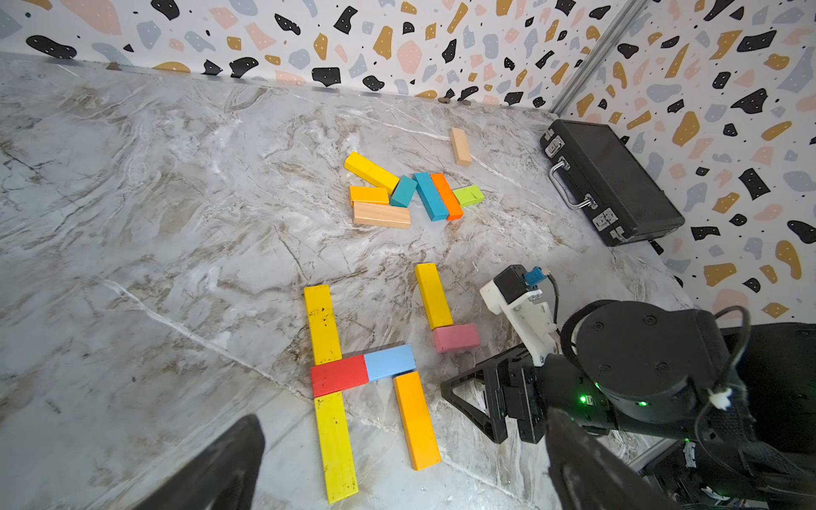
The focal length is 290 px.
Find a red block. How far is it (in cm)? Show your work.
Pixel: (344, 374)
Edge pixels: (312, 382), (367, 368)
Size in the image = √((367 - 312)² + (382 - 368)²) = 57 px
Real size ≈ 5.9 cm
Depth = focal length × real size / size in the image = 290 × 5.9 / 57 = 30.0 cm
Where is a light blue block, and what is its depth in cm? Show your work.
Pixel: (392, 362)
Edge pixels: (366, 368), (413, 357)
Size in the image = √((413 - 366)² + (368 - 357)²) = 48 px
Real size ≈ 5.8 cm
Depth = focal length × real size / size in the image = 290 × 5.8 / 48 = 35.0 cm
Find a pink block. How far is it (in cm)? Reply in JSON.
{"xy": [451, 337], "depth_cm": 37.9}
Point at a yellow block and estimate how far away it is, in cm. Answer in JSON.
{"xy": [423, 449], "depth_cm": 30.7}
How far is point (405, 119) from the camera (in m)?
0.591
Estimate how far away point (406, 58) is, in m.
0.599
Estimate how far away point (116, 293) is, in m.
0.301
